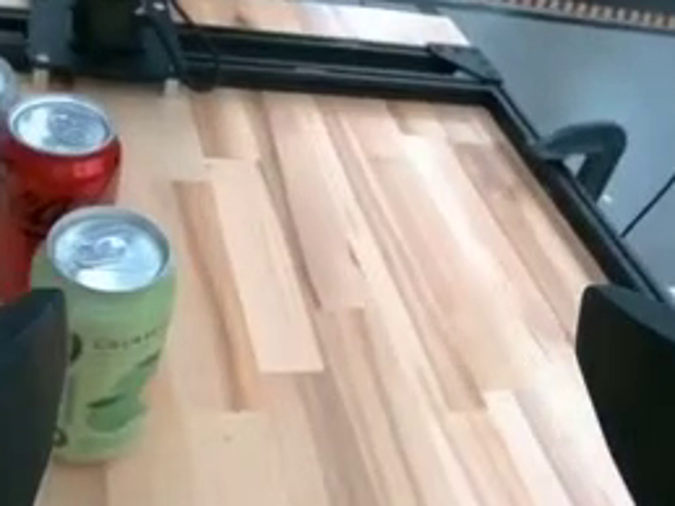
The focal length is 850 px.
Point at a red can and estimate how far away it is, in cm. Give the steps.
Pixel: (61, 144)
Endpoints: (2, 195), (114, 200)
Span in the image = √((114 − 2)² + (200 − 195)²) = 112 px
True span ≈ 5.7 cm
Distance = focal length × true span / span in the image = 850 × 5.7 / 112 = 43.3 cm
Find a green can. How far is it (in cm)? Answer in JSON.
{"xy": [108, 256], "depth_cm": 36.7}
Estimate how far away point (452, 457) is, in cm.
47.5
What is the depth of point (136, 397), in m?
0.40
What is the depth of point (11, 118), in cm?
43.4
